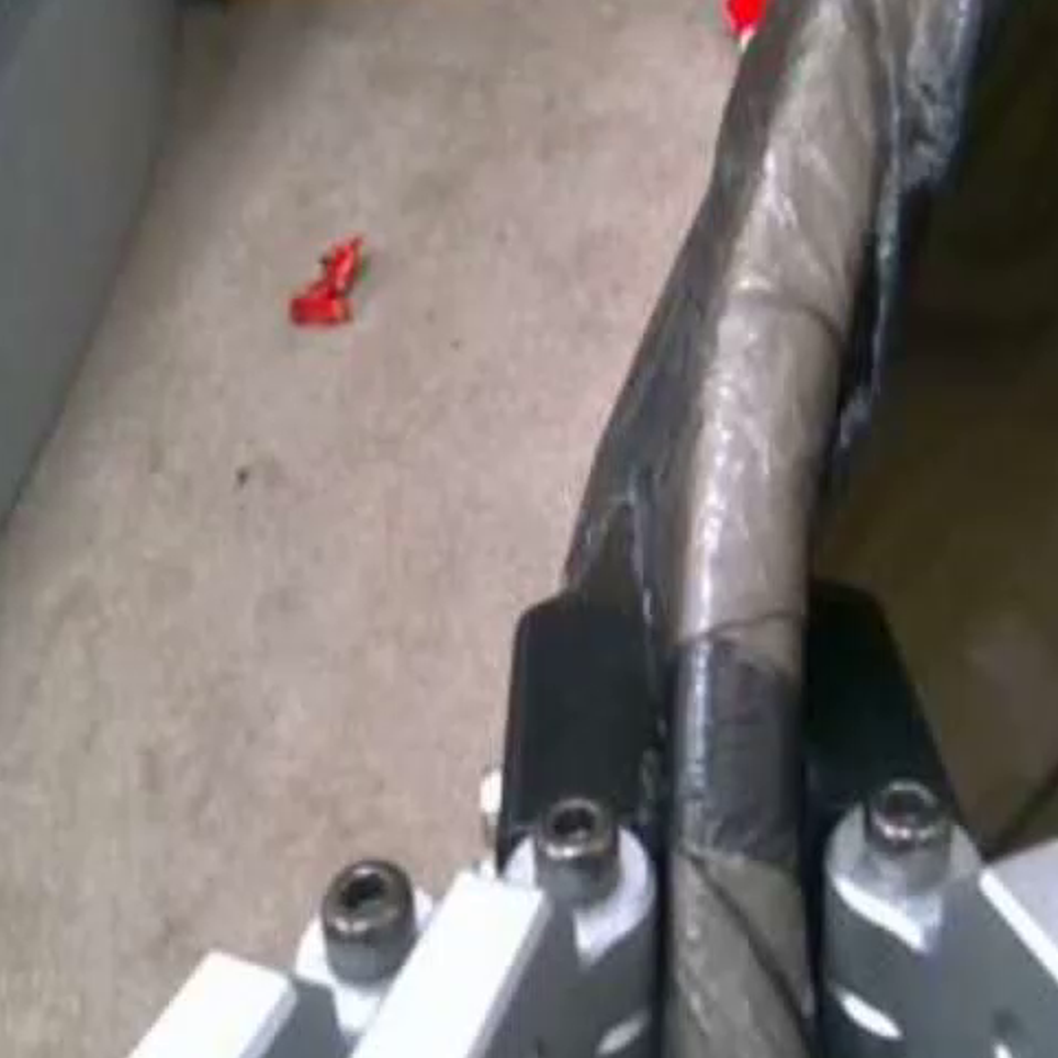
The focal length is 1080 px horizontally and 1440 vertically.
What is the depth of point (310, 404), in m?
0.765
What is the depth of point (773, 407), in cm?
11.7
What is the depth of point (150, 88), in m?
0.928
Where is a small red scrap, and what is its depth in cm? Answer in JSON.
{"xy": [323, 304], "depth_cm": 82.2}
